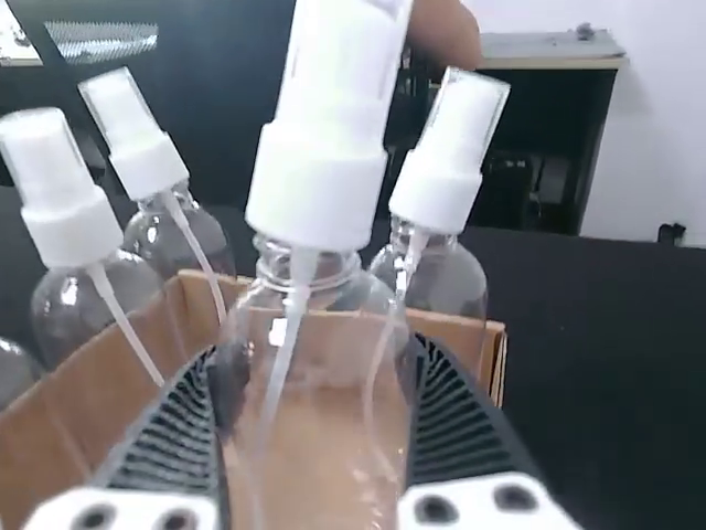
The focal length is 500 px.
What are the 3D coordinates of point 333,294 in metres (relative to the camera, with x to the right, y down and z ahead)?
(-0.003, 0.007, 0.104)

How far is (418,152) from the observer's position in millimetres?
139

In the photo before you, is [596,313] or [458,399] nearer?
[458,399]

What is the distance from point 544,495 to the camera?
3.05 inches

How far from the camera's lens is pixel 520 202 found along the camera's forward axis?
150.2 cm

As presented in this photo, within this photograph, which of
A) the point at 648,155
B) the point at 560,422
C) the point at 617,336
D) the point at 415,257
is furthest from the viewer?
the point at 648,155

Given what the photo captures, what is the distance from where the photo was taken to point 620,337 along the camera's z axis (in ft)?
0.840

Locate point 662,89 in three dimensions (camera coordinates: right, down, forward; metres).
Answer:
(0.859, -0.463, 1.364)

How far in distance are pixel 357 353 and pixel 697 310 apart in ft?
0.825

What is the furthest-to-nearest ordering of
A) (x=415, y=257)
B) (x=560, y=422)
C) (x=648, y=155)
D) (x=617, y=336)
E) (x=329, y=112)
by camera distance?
1. (x=648, y=155)
2. (x=617, y=336)
3. (x=560, y=422)
4. (x=415, y=257)
5. (x=329, y=112)

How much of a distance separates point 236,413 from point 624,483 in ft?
0.515

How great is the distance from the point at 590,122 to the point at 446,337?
1.580 metres

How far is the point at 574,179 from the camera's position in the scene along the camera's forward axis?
160.3 cm

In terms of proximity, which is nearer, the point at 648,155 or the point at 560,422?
the point at 560,422

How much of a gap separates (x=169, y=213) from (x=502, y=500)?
14.7cm

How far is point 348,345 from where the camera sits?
0.106 metres

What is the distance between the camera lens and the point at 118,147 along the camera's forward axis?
17.1 cm

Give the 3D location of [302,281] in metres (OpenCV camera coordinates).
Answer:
(-0.009, 0.004, 0.102)

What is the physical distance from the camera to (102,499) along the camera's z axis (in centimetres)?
7.7

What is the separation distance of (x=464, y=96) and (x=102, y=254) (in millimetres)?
110

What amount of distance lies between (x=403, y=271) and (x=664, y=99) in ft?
5.057

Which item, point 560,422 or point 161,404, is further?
point 560,422

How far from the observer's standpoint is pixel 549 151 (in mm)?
1555
